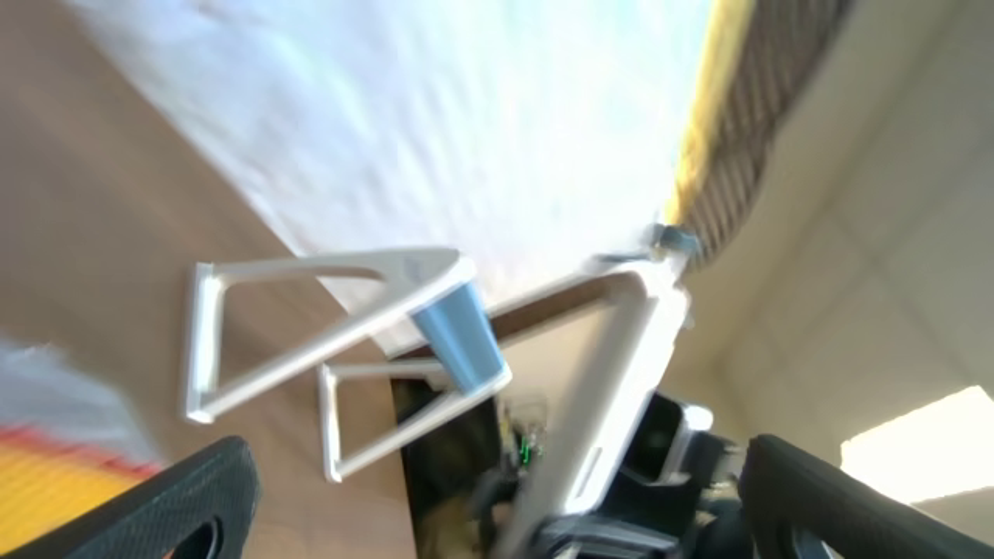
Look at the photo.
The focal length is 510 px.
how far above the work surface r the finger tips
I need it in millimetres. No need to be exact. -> approx. 281mm
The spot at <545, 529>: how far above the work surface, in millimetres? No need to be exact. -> approx. 286mm
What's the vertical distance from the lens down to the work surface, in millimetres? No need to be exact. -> approx. 292mm
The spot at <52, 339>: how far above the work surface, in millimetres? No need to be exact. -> approx. 0mm
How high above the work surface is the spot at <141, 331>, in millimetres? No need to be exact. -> approx. 0mm
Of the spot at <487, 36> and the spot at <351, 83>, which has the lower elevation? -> the spot at <351, 83>
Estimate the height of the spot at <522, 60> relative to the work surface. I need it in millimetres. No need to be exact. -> approx. 397mm
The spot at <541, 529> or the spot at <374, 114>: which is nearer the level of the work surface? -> the spot at <374, 114>
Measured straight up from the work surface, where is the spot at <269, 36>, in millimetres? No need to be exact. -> approx. 127mm
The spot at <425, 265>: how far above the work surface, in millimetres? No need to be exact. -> approx. 230mm
